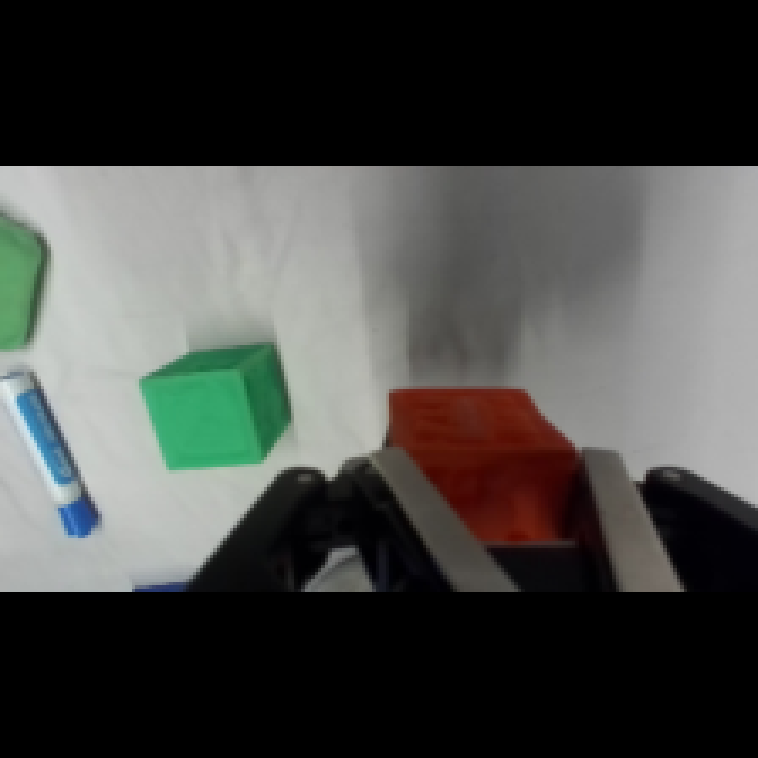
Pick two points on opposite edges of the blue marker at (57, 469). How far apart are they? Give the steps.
Physical span ≈ 12.1 cm
Edge pixels: (11, 372), (88, 534)
Span in the image = √((88 - 11)² + (534 - 372)²) = 179 px
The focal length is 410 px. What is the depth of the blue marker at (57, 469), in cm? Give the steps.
Distance from the camera = focal length × physical span / span in the image = 410 × 12.1 / 179 = 27.7 cm
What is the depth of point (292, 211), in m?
0.223
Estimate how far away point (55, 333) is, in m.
0.256
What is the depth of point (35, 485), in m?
0.295
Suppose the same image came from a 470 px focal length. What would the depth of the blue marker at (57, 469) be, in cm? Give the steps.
Distance from the camera = focal length × physical span / span in the image = 470 × 12.1 / 179 = 31.8 cm
